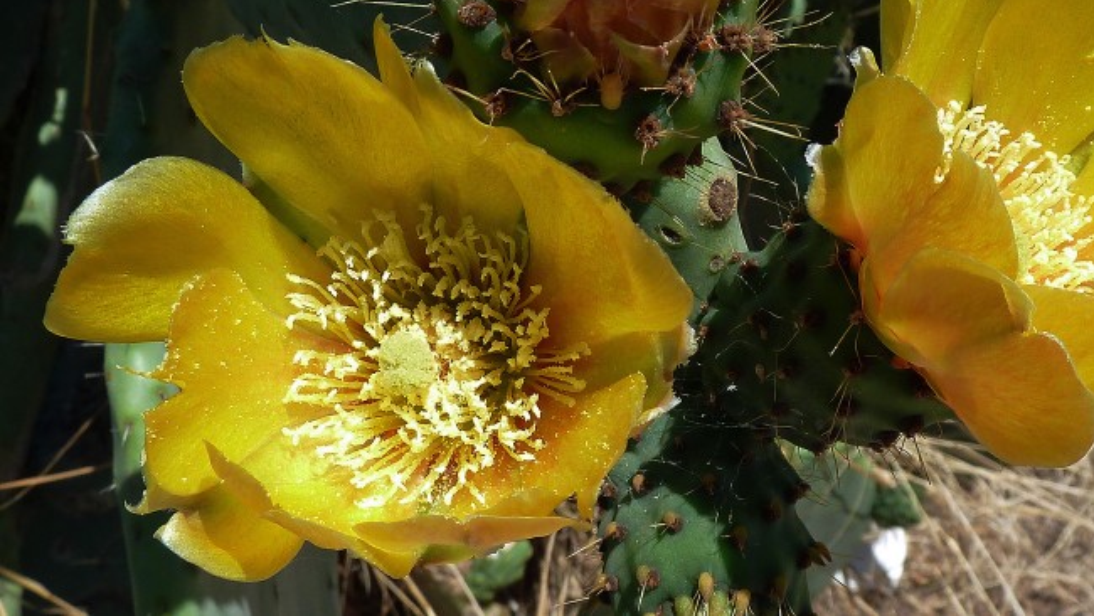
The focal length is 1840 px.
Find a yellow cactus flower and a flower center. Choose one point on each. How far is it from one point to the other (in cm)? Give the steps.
Yellow cactus flower: at (369, 317), depth ≈ 24.3 cm
Flower center: at (424, 359), depth ≈ 23.4 cm
Difference in the image plane ≈ 1.0 cm
Depth difference = 24.3 − 23.4 = 0.9 cm
Distance = √(difference in the image plane² + depth difference²) = √(1.0² + 0.9²) = 1.3 cm
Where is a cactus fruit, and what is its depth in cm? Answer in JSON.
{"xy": [805, 350], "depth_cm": 23.9}
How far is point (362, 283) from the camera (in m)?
0.24
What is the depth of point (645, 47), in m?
0.21
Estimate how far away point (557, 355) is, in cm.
23.6
